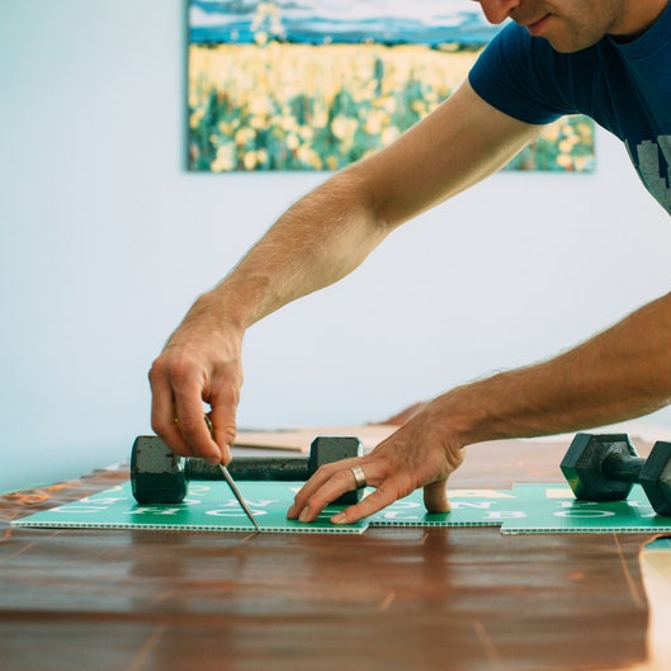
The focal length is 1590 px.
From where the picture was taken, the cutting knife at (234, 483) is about 1.46 metres away.
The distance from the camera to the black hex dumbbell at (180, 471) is 1.48 metres.
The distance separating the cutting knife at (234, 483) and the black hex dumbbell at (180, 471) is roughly 0.06 metres.
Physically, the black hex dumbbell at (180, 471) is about 0.22 metres in length.
